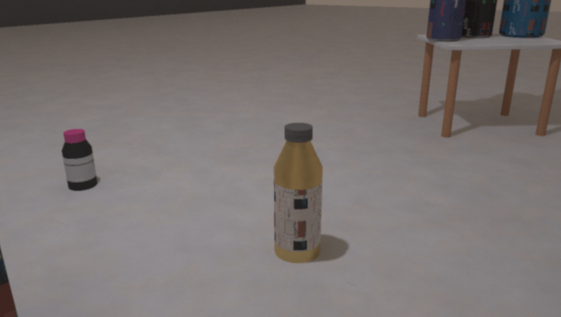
Query: Does the bottle at 78,160 lie beyond 0.54 m of the camera? True or false?
Result: True.
Query: need distance the point at 427,70 to the can at 480,9
A rough figure will do. Reply in plain English.
Result: Going straight from the point at 427,70 to the can at 480,9 covers 0.16 m.
Query: Checking: how far is the point at 300,291 from my camera right now? A rough figure will do. Reply in plain English.
Result: In this image, the depth of the point at 300,291 is roughly 0.48 m.
Query: Please identify which of the point at 427,70 and the point at 255,98 is nearest the camera. Reply in plain English.
Result: Between the point at 255,98 and the point at 427,70, the nearer to the camera turns out to be the point at 427,70.
Query: Taking 0.4 m as the threshold, is the can at 480,9 beyond it from the camera? True or false?
Result: True.
Query: Give me the depth of the point at 331,205. A rough figure will do. Reply in plain English.
Result: The point at 331,205 is at a depth of 0.66 m.
Query: From this vantage point, how far off is the point at 91,172? A rough figure will do. Reply in plain English.
Result: The point at 91,172 lies at roughly 0.71 m from the camera.
